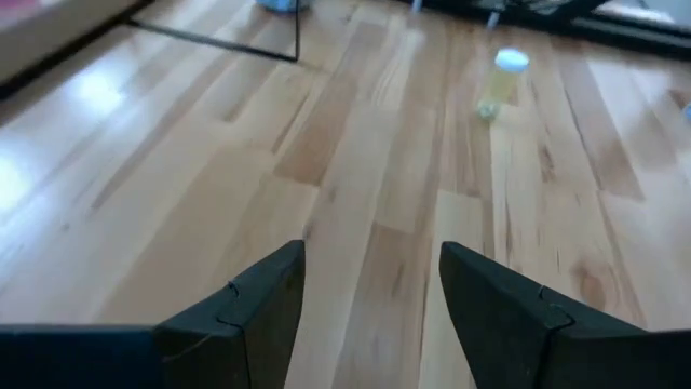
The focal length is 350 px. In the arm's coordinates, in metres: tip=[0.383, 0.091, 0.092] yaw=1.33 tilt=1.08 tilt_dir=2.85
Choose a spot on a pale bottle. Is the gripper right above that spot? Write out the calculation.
Pale bottle: at (503, 78)
Going straight down, the gripper lands at: (348, 362)
Error right in the picture ≈ 0.130 m
Error up in the picture ≈ 0.221 m
Picture right, in the arm's axes = (cos(yaw), sin(yaw)) = (cos(1.33), sin(1.33)) = (0.238, 0.971)
Picture up, in the arm's axes = (-sin(yaw), cos(yaw)) = (-0.971, 0.238)
Move = error right × picture right + error up × picture up = 0.130 × (0.238, 0.971) + 0.221 × (-0.971, 0.238) = (-0.184, 0.179) m
New position = tip + move = (0.383, 0.091) + (-0.184, 0.179) = (0.199, 0.270) m
Length of the move = √((-0.184)² + 0.179²) = 0.257 m
Lined up (within 0.02 m)? 0.257 ≥ 0.02, so no
